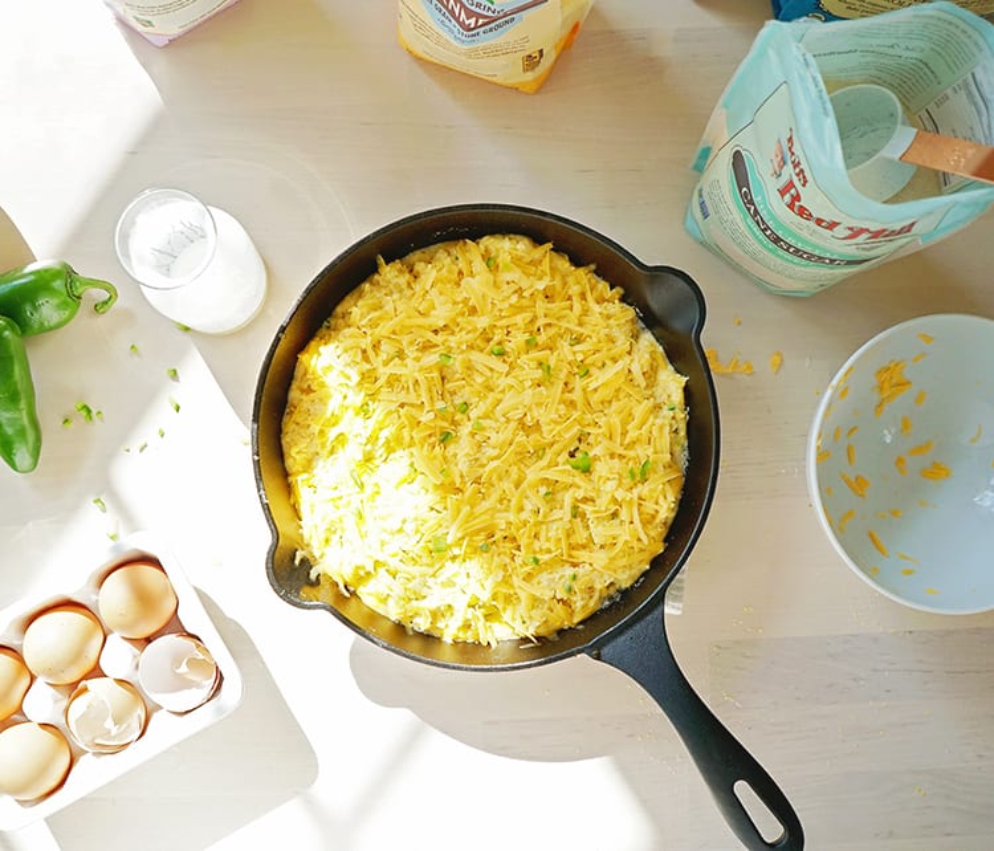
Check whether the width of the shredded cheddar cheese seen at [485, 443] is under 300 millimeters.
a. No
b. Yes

b

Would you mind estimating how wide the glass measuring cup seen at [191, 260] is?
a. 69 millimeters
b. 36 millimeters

a

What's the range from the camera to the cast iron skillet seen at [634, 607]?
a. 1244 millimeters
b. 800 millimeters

b

